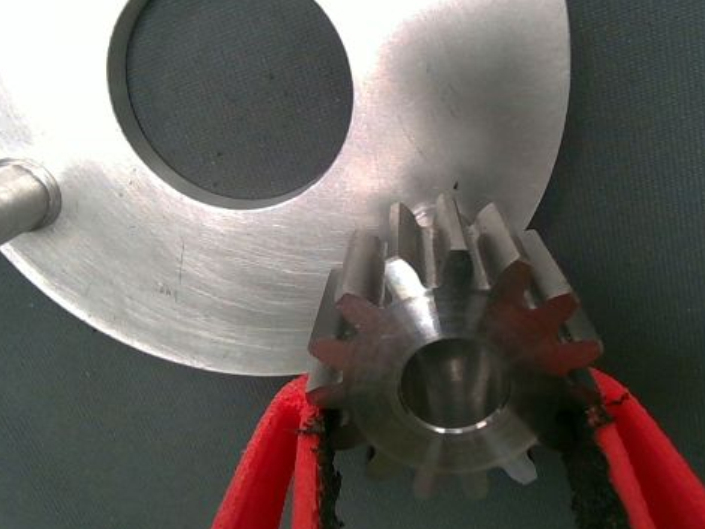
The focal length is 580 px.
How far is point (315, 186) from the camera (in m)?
0.123
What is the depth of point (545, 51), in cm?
11.1
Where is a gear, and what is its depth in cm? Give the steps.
Location: (455, 342)
Edge pixels: (342, 265), (562, 439)
Size in the image = sqrt((562 - 342)^2 + (439 - 265)^2) = 280 px
Real size: about 4.0 cm
Depth = focal length * real size / size in the image = 580 * 4.0 / 280 = 8.3 cm
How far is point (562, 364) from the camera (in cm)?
7.9
